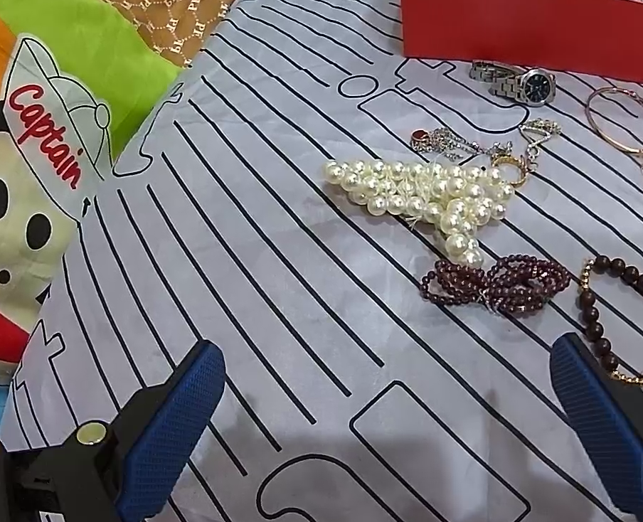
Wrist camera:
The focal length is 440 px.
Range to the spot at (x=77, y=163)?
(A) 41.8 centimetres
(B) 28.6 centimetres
(B) 28.6 centimetres
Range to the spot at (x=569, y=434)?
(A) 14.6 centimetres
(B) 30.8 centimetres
(A) 14.6 centimetres
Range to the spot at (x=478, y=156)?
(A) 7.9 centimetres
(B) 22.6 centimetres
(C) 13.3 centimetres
(B) 22.6 centimetres
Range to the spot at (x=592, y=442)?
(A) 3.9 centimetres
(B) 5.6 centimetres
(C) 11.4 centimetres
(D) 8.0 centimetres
(D) 8.0 centimetres
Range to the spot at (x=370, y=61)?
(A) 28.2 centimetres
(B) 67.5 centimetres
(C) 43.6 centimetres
(A) 28.2 centimetres
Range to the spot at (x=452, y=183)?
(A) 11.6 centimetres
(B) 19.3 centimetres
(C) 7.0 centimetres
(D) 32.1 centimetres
(B) 19.3 centimetres
